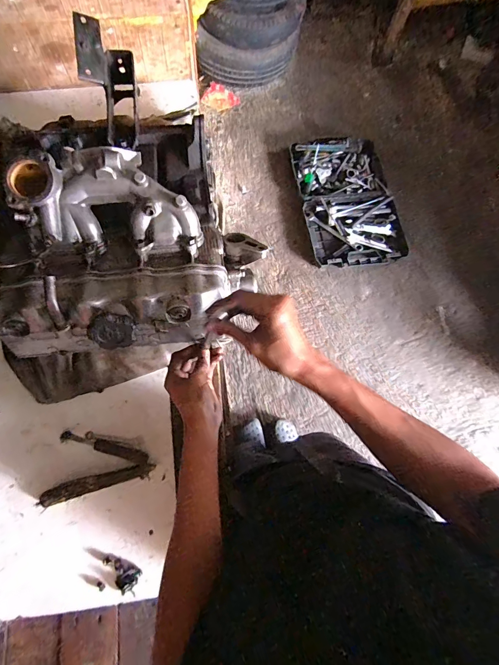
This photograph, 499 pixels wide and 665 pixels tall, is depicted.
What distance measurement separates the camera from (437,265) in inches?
59.84

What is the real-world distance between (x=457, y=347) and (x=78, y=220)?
4.912ft

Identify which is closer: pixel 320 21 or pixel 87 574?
pixel 87 574

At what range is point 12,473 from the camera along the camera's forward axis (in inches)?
26.31

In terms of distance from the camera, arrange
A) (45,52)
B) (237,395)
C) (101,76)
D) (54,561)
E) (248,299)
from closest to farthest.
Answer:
1. (248,299)
2. (101,76)
3. (54,561)
4. (45,52)
5. (237,395)

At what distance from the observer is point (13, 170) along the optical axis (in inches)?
16.17

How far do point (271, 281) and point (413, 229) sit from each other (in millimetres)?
702

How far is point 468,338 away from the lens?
1.49 meters

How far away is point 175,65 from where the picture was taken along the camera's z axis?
2.667 feet

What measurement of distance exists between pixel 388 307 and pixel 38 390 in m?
1.29

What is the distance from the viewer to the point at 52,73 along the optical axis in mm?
779

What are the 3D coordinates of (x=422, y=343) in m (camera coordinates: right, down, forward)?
(0.681, 0.024, 1.475)

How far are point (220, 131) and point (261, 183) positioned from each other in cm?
34.5

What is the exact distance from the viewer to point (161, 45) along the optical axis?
76.3cm

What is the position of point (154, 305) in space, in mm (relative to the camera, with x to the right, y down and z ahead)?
(-131, -41, 469)

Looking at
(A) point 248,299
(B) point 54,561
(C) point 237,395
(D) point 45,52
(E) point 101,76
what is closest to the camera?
(A) point 248,299

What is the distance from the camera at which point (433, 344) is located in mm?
1481

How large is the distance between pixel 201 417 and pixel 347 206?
131.0 centimetres

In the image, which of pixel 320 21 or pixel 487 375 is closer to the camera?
pixel 487 375

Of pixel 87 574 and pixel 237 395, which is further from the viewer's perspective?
pixel 237 395

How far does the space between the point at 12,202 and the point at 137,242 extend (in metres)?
0.17

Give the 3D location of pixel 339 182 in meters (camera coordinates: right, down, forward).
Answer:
(0.403, -0.690, 1.539)

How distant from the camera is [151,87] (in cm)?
84.2
